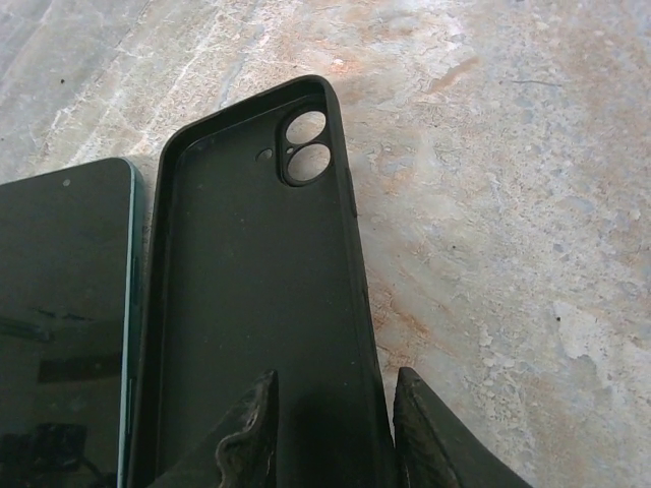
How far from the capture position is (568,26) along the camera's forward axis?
0.17m

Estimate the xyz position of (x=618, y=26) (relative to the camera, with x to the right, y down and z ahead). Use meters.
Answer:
(0.125, -0.094, 0.170)

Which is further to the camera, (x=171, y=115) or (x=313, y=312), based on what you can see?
(x=171, y=115)

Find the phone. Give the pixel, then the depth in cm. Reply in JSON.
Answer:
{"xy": [61, 325], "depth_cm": 12.5}

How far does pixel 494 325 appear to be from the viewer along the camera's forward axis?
120 millimetres

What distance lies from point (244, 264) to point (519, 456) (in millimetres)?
96

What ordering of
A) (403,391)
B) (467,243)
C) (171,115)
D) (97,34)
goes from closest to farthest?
1. (403,391)
2. (467,243)
3. (171,115)
4. (97,34)

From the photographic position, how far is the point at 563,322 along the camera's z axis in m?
0.12

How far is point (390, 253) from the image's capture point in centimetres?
13.5

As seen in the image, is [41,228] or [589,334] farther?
[41,228]

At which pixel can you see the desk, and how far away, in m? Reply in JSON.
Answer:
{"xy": [509, 203], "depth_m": 0.138}

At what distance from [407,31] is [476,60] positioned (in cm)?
3.7

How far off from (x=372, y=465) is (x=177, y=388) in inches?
2.44

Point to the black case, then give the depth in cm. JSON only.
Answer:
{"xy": [254, 305], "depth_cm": 12.2}

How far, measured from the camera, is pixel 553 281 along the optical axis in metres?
0.12

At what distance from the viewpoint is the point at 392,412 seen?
0.11 metres

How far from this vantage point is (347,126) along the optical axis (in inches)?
6.41

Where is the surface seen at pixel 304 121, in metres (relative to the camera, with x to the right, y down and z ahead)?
(-0.010, -0.048, 0.154)

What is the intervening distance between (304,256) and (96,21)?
0.20 metres

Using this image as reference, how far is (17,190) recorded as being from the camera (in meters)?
0.15
